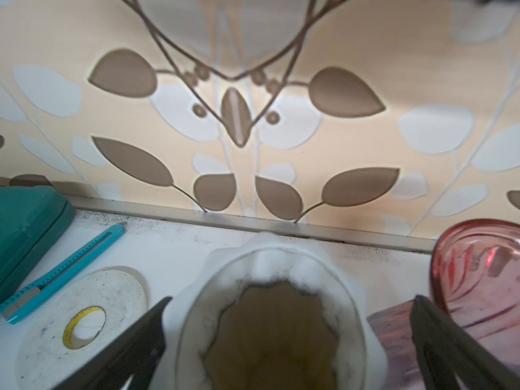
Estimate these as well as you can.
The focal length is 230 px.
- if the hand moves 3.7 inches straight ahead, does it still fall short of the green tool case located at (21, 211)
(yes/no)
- yes
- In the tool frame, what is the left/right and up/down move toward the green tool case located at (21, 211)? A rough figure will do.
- The sideways and vertical offset from the gripper's axis to the green tool case located at (21, 211) is 15 inches left and 4 inches down.
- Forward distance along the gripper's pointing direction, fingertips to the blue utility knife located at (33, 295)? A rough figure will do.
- 5 inches or so.
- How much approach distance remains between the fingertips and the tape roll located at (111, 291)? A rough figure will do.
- The tape roll located at (111, 291) is 6 inches ahead.
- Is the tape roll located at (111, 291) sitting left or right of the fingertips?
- It's left for the tape roll located at (111, 291).
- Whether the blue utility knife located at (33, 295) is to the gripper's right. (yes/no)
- no
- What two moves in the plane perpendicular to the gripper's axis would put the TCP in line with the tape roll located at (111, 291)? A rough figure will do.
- Aligning the claw with the tape roll located at (111, 291) in the end effector's frame takes 9 inches left and 7 inches down.
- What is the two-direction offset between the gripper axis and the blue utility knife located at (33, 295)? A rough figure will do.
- The in-plane displacement from the gripper axis to the blue utility knife located at (33, 295) amounts to 13 inches left and 7 inches down.
